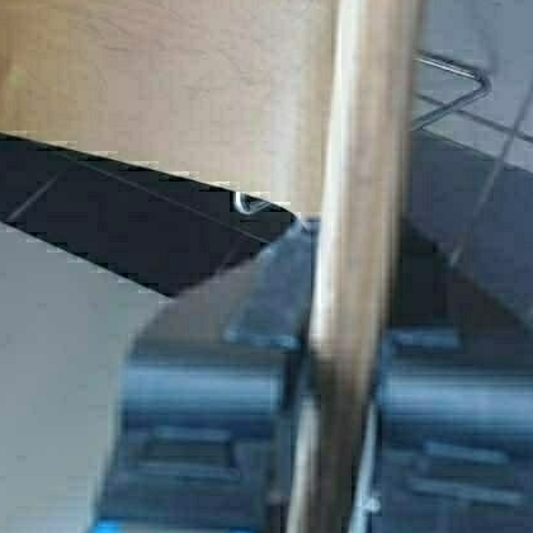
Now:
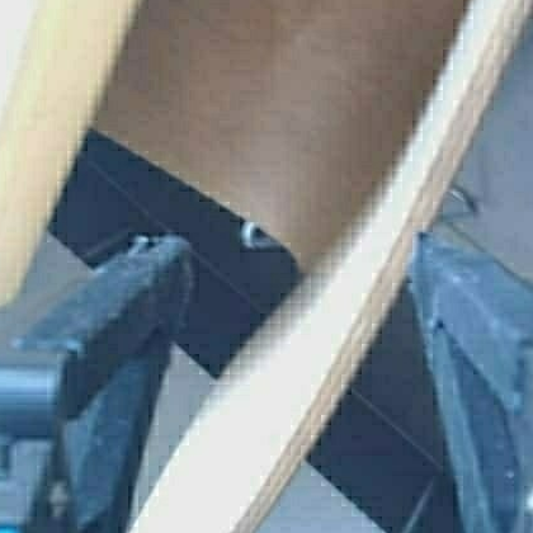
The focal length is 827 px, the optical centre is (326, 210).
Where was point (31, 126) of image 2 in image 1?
out of view
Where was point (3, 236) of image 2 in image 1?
out of view
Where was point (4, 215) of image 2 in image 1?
out of view
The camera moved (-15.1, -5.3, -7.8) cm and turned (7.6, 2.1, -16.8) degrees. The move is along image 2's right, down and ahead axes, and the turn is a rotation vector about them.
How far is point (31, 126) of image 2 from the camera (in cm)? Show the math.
Same point in image 1: out of view, so can't triangulate
Estimated depth ~ 29.4 cm
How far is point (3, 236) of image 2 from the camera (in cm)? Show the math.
Same point in image 1: out of view, so can't triangulate
Estimated depth ~ 32.5 cm
